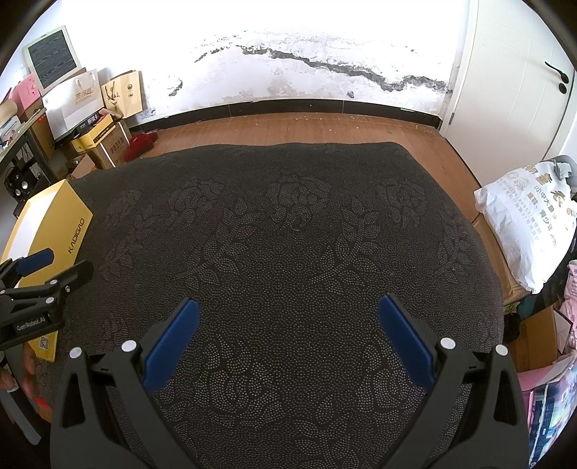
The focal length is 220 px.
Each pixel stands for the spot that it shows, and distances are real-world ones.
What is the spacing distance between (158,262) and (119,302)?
0.273 ft

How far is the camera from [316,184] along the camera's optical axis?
323 millimetres

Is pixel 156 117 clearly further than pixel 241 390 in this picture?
Yes

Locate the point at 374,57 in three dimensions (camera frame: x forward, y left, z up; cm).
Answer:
(98.1, -53.8, 113.6)

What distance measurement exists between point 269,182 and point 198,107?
1421mm

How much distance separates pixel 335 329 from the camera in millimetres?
208

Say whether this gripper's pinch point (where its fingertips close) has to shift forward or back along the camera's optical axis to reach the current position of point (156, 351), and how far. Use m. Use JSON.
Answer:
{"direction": "back", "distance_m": 0.068}

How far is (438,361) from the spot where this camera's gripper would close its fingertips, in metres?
0.090

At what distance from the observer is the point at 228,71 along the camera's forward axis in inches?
42.90

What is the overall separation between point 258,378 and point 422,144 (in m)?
1.537

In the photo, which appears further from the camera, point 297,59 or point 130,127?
point 130,127

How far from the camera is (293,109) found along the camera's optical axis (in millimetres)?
1337

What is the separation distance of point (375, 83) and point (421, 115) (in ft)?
1.486

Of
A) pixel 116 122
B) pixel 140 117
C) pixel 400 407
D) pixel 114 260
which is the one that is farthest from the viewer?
pixel 140 117

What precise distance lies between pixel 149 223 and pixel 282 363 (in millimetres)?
274

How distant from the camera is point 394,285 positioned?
230 mm

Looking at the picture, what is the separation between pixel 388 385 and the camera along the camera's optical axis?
0.552ft

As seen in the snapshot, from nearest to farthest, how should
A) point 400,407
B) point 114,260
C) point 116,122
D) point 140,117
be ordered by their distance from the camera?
point 400,407 < point 114,260 < point 116,122 < point 140,117

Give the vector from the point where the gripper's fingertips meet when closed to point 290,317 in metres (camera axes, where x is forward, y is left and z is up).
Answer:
(0.088, 0.000, -0.046)

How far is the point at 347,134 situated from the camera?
1.199 metres

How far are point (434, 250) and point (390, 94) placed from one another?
4.803 feet

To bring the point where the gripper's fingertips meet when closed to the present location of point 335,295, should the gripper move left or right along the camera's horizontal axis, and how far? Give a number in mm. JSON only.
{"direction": "right", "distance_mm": 48}

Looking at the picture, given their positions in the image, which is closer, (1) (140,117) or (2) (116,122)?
(2) (116,122)

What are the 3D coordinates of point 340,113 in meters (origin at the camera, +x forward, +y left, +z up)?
(1.347, -0.352, 0.862)

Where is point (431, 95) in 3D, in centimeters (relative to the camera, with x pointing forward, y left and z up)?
(111.9, -103.4, 102.7)

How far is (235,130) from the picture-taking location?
1.262m

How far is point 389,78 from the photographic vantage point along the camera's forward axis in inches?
42.96
